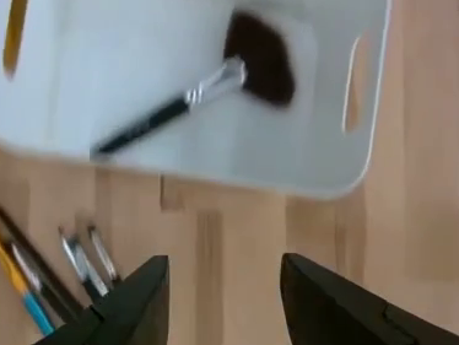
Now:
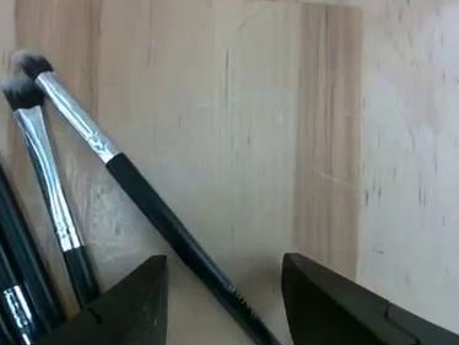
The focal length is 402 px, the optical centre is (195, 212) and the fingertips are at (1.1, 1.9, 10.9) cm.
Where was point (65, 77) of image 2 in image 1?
[98, 235]
